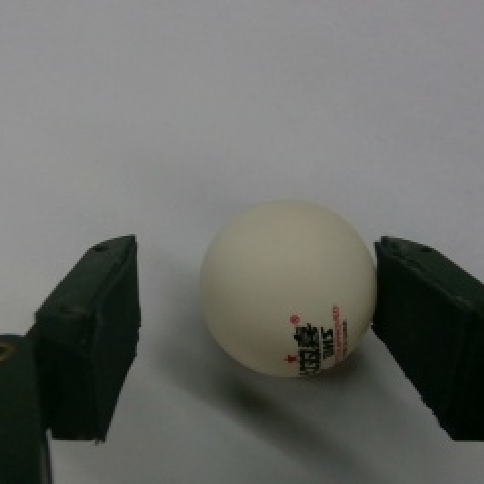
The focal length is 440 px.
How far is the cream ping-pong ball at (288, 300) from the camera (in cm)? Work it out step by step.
True size ~ 3.7 cm
Endpoints: (288, 200), (288, 376)
Size in pixels = 376 - 200 = 176 px
Distance = focal length * true size / size in pixels = 440 * 3.7 / 176 = 9.2 cm
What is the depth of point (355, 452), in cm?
10.2
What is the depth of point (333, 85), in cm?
15.9
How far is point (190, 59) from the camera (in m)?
0.166
